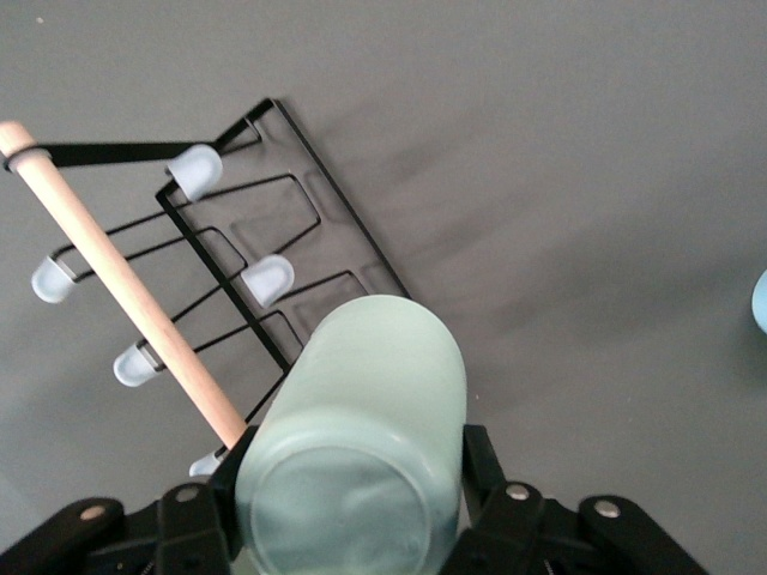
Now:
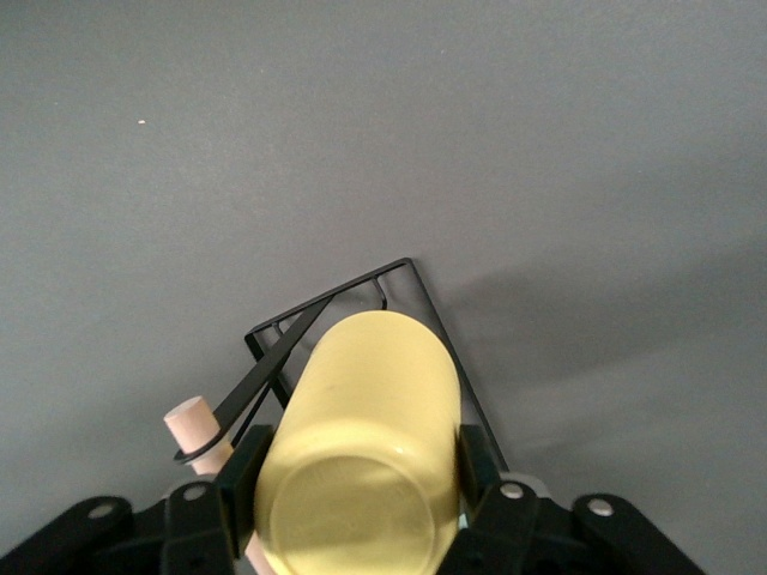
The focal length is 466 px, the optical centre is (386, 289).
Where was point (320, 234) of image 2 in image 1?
[200, 91]
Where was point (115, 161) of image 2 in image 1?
[24, 59]
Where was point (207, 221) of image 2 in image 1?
[108, 99]
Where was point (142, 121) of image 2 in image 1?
[37, 18]
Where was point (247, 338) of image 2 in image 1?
[158, 197]
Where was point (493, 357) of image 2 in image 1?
[365, 177]
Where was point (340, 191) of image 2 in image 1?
[208, 48]
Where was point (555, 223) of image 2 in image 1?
[389, 38]
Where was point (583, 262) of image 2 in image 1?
[421, 71]
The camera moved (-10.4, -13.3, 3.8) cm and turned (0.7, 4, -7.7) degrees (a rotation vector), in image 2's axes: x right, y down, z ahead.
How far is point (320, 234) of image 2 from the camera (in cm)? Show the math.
Same point in image 1: (200, 91)
Lens distortion: small
Corrected for the turn = (200, 91) rotated by (-0.7, -4, 7.7) degrees = (191, 66)
Disparity in y = 66 - 234 = -168 px
Pixels from centre = 66 - 289 = -223 px
Depth = (focal length × move down - pixels from centre × move ahead) / disparity = (466 × (-13.3) - (-223) × 3.8) / (-168) = (-6197.8 - (-847.4)) / (-168) = -5350.4 / (-168) = 31.8 cm
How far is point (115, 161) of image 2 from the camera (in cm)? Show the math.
Same point in image 1: (24, 59)
Lens distortion: small
Corrected for the turn = (24, 59) rotated by (-0.7, -4, 7.7) degrees = (8, 2)
Disparity in y = 2 - 161 = -159 px
Pixels from centre = 2 - 289 = -287 px
Depth = (focal length × move down - pixels from centre × move ahead) / disparity = (466 × (-13.3) - (-287) × 3.8) / (-159) = (-6197.8 - (-1090.6)) / (-159) = -5107.2 / (-159) = 32.1 cm
